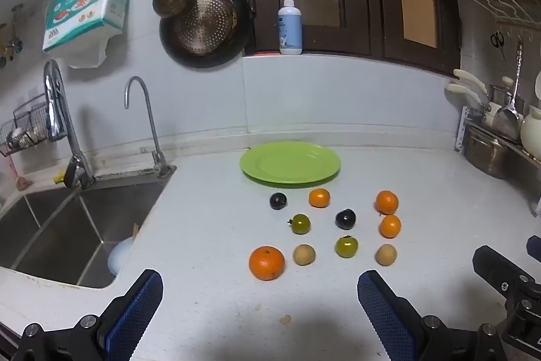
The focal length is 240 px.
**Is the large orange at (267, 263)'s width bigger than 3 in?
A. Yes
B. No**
B. No

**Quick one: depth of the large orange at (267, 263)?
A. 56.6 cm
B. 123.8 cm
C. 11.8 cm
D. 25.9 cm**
D. 25.9 cm

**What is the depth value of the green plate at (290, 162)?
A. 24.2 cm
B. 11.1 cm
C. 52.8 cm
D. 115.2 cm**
C. 52.8 cm

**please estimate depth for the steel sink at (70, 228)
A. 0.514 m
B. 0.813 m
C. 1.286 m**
A. 0.514 m

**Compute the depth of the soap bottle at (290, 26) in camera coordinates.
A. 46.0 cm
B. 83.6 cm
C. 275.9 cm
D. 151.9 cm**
A. 46.0 cm

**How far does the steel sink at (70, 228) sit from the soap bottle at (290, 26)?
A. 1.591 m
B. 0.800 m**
B. 0.800 m

